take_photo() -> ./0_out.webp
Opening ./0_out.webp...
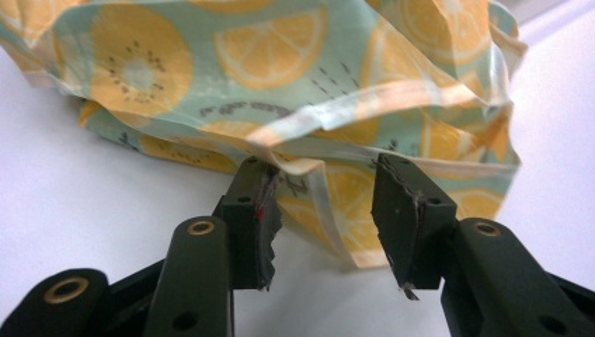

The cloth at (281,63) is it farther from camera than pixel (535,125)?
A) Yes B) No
B)
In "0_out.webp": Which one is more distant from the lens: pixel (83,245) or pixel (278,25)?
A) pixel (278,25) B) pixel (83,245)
B)
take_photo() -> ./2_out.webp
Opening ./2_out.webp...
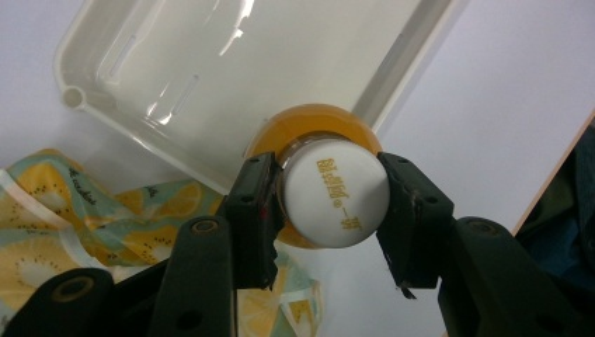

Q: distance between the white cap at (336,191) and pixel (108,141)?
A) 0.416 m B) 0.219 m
B)
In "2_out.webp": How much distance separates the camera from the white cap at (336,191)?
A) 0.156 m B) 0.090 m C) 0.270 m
B)
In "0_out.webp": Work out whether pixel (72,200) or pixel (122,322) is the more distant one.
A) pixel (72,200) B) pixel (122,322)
A)
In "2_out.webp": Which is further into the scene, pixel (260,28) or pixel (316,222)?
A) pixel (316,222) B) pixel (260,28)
B)
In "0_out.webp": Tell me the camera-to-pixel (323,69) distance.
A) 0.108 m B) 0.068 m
A)
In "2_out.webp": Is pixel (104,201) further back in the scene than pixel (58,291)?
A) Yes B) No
A)
